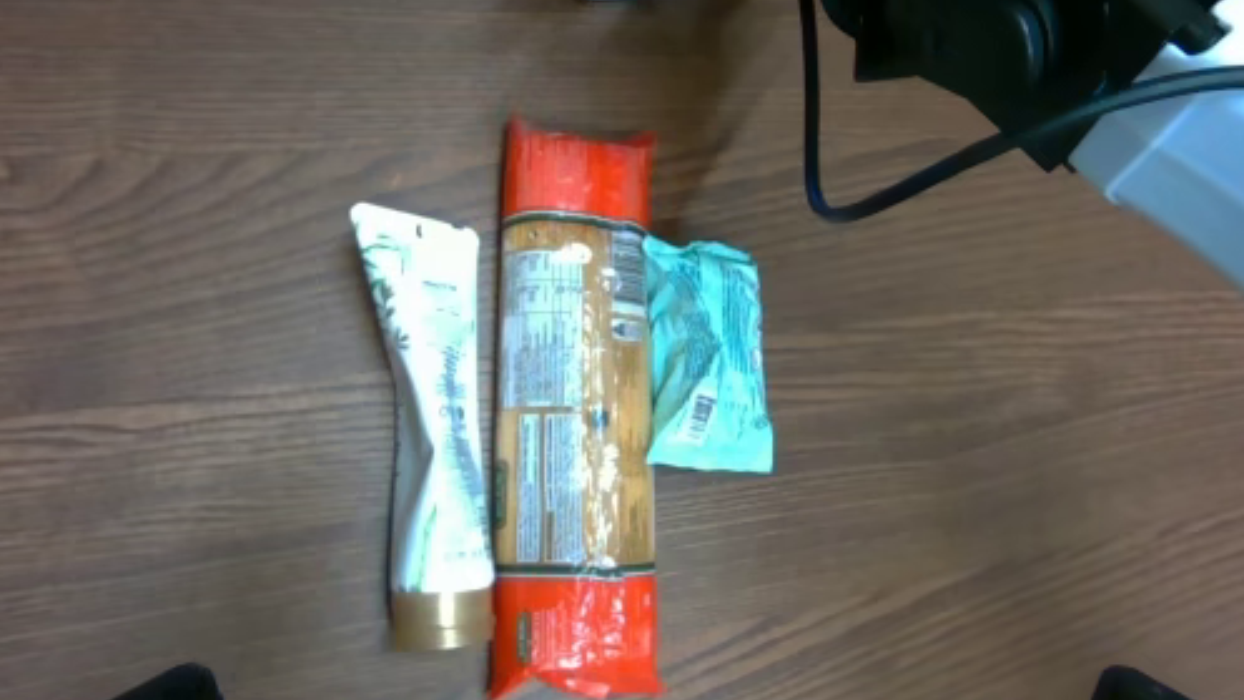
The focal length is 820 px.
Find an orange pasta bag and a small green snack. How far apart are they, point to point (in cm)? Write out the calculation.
Orange pasta bag: pixel (573, 475), depth ≈ 40.5 cm
Small green snack: pixel (713, 417), depth ≈ 43.8 cm
Difference across the image ≈ 7.8 cm
Depth difference = 43.8 - 40.5 = 3.3 cm
Total distance = √(difference across the image² + depth difference²) = √(7.8² + 3.3²) = 8.5 cm
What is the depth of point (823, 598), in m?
0.479
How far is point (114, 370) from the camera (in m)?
0.384
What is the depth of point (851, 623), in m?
0.482
